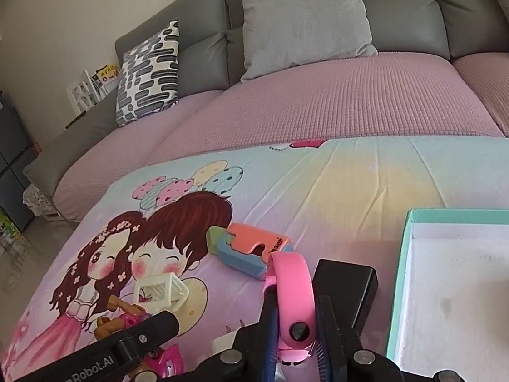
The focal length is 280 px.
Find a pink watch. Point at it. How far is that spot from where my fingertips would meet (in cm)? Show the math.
Where the fingertips would meet: pixel (295, 307), depth ≈ 12.9 cm
Pink watch: pixel (287, 271), depth ≈ 11.8 cm
Forward = object depth - fingertip depth = 11.8 - 12.9 = -1.1 cm
Right of the fingertips ≈ -0.4 cm
Down from the fingertips ≈ -1.9 cm
Total distance = sqrt(forward^2 + right^2 + down^2) = sqrt((-1.1)^2 + (-0.4)^2 + (-1.9)^2) = 2.2 cm
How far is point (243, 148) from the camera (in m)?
0.442
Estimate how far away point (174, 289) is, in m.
0.237
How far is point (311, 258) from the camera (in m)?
0.235
